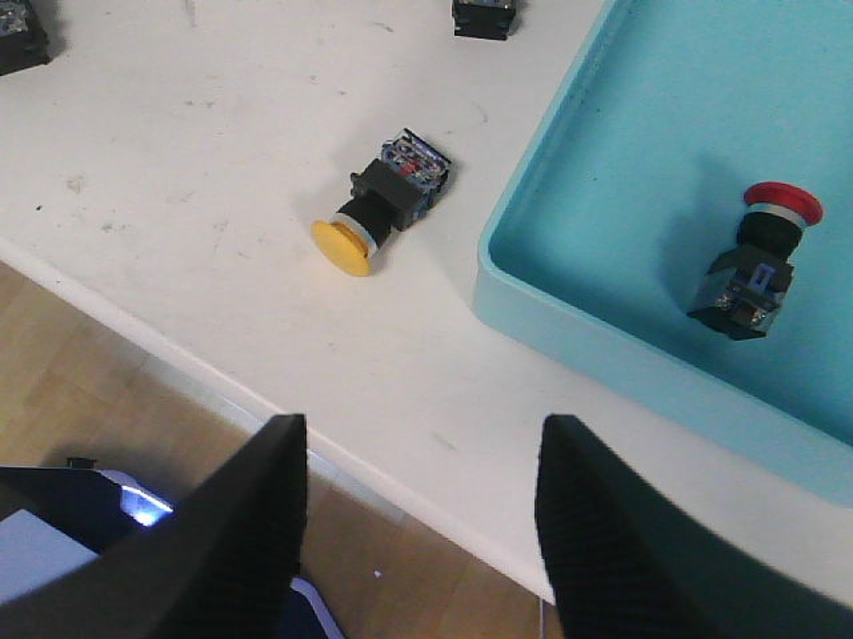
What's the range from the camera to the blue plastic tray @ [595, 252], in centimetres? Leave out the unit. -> 36.6
